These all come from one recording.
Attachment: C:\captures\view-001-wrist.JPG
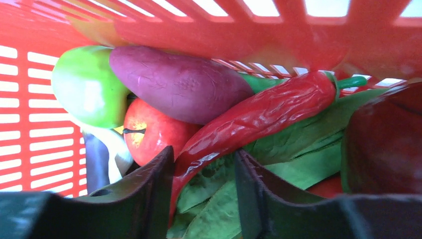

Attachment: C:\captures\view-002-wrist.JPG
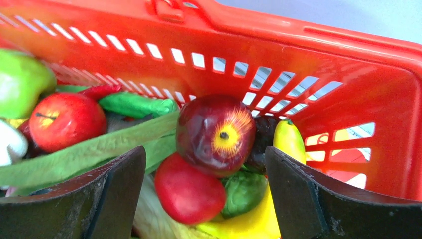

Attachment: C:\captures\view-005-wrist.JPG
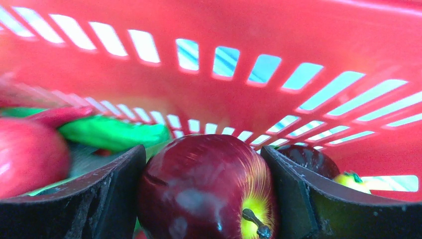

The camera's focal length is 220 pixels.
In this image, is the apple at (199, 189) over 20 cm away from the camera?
No

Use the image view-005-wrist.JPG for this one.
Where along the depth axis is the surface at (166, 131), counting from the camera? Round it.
19 cm

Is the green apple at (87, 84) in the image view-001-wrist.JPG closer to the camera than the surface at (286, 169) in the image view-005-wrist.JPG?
No

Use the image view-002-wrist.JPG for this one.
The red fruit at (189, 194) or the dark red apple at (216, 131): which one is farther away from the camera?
The red fruit

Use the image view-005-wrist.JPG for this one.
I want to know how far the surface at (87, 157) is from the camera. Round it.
21 cm

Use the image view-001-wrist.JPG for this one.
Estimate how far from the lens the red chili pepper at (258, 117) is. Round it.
12 cm

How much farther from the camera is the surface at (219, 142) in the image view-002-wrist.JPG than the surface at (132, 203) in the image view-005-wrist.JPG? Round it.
6 cm

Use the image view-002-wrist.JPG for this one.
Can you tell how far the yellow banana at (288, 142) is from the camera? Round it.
18 cm

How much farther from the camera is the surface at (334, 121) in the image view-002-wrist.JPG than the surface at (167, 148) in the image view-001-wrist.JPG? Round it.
3 cm

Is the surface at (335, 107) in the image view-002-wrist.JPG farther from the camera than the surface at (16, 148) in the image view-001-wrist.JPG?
No

